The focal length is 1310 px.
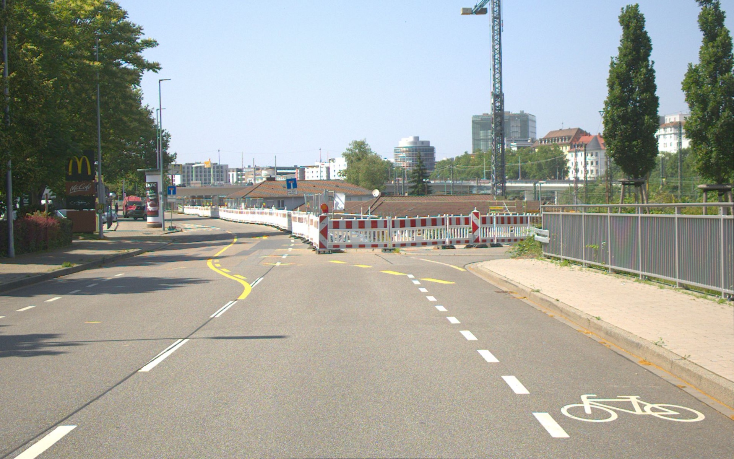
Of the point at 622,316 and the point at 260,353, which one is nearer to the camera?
the point at 260,353

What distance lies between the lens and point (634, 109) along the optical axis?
31596mm

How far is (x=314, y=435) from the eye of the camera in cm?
871

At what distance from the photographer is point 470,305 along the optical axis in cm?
1980

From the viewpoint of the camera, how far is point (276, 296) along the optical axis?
22.1 m

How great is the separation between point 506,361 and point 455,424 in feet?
12.0

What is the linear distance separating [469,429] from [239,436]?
1.56 metres

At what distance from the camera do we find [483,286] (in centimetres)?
2397

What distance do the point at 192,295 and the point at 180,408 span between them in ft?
41.7

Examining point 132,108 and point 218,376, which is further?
point 132,108

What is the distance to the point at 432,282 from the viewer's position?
2510cm

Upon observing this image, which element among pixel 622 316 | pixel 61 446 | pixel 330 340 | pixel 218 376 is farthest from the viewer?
pixel 622 316

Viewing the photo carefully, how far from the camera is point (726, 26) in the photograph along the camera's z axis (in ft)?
80.9

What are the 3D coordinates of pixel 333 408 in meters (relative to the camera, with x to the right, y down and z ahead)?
(-0.24, 1.39, 10.00)

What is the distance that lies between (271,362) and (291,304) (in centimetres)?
757

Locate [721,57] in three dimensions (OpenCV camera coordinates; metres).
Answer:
(6.70, -3.13, 24.59)

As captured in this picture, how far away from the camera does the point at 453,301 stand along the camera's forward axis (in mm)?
20562

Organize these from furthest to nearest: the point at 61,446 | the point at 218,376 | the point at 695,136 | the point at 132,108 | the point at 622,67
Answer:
the point at 132,108, the point at 622,67, the point at 695,136, the point at 218,376, the point at 61,446

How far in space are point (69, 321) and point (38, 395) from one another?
7.51m

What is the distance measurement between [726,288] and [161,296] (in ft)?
31.6

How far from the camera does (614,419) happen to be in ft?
31.3

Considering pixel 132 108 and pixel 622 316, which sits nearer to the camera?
pixel 622 316

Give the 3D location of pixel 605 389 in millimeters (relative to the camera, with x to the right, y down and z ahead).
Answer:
(1998, 1357, 10872)
